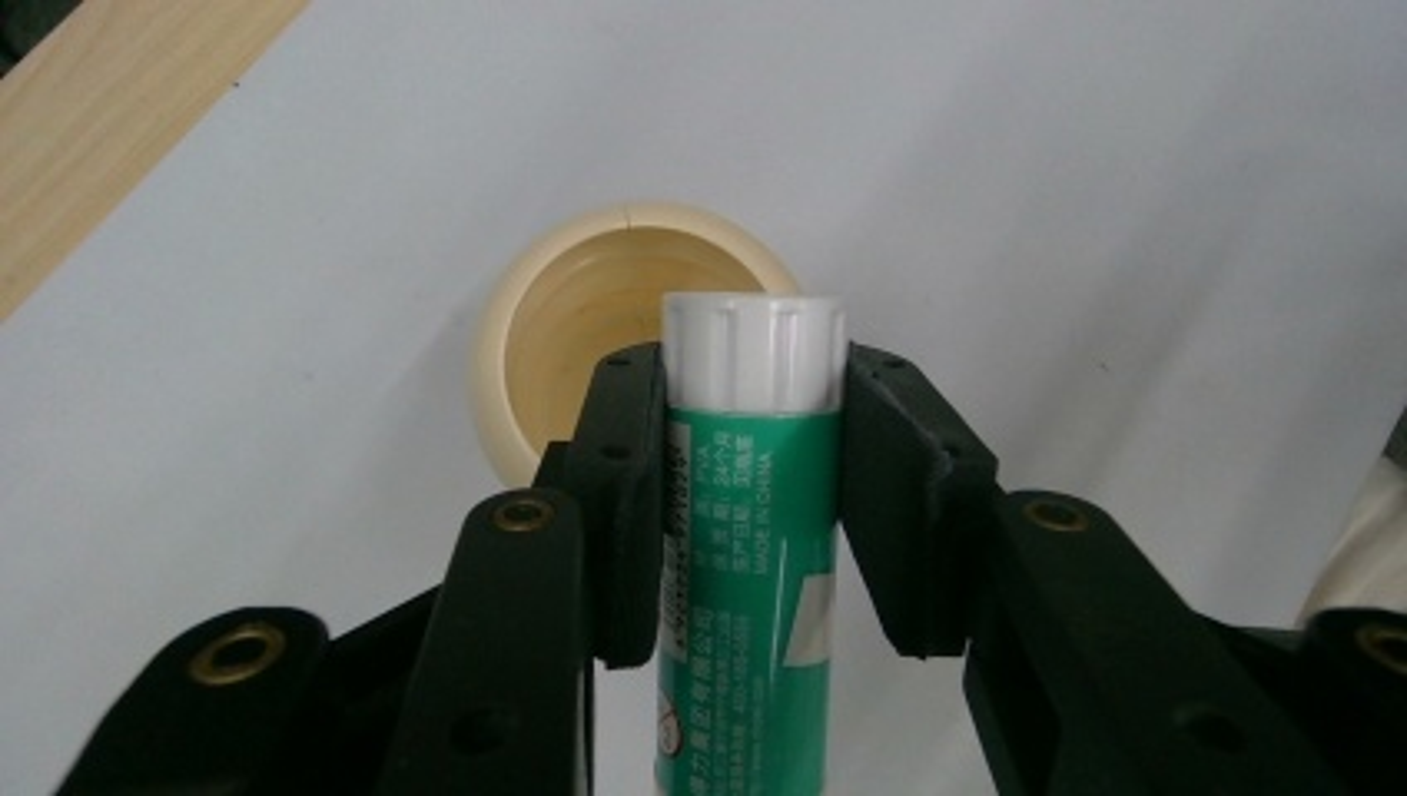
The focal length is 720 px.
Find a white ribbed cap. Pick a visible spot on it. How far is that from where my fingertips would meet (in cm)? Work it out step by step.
Where the fingertips would meet: at (769, 439), depth ≈ 11.2 cm
White ribbed cap: at (754, 346), depth ≈ 9.1 cm
Forward = object depth - fingertip depth = 9.1 - 11.2 = -2.1 cm
Right of the fingertips ≈ -0.4 cm
Down from the fingertips ≈ -1.3 cm
Distance = √(forward² + right² + down²) = √((-2.1)² + (-0.4)² + (-1.3)²) = 2.5 cm
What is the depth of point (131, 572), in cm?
27.3
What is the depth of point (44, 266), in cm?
30.8
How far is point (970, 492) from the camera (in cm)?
7.5
